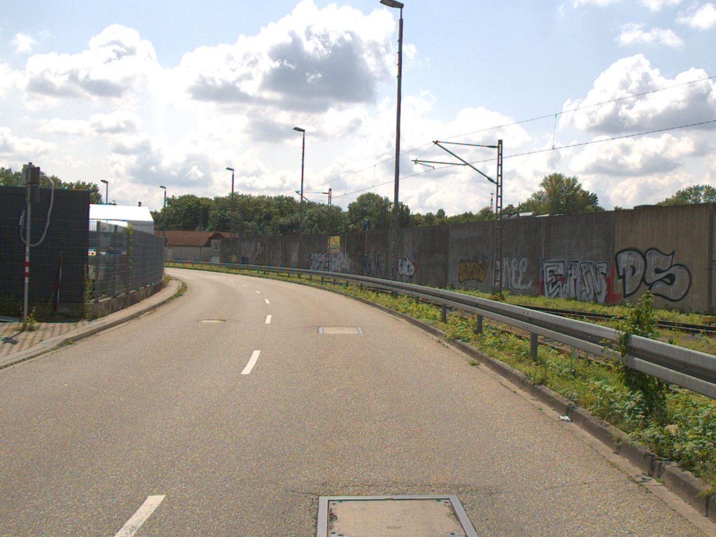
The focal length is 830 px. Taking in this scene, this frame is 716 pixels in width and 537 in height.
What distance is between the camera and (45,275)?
66.3 feet

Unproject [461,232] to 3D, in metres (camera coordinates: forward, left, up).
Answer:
(51.49, -6.43, 2.10)

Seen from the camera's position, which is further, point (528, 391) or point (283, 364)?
point (283, 364)

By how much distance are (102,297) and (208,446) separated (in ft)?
49.3

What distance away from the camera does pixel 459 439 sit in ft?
23.6

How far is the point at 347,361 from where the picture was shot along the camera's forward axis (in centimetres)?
1306

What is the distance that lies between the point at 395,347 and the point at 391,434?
295 inches

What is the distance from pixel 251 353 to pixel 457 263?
3877 centimetres

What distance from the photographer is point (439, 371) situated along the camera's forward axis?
1186cm

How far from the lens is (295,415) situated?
8458 mm

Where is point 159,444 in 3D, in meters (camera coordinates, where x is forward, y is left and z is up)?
(7.14, 1.67, -1.41)

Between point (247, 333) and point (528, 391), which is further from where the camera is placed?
point (247, 333)

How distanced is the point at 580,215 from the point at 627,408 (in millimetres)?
31975

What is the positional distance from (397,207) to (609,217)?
12.3 meters

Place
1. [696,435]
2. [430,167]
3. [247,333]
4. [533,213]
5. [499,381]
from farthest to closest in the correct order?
[533,213]
[430,167]
[247,333]
[499,381]
[696,435]

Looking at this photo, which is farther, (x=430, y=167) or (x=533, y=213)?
(x=533, y=213)

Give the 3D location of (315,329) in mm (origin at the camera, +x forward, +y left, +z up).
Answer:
(19056, 953, -1326)

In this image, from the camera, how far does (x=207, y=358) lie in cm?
1333

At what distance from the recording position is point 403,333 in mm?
17919

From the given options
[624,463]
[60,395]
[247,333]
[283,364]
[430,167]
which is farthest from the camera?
[430,167]

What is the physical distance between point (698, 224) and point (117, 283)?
2115 centimetres

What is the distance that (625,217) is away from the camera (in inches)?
1389

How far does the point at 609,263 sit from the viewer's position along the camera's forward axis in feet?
119
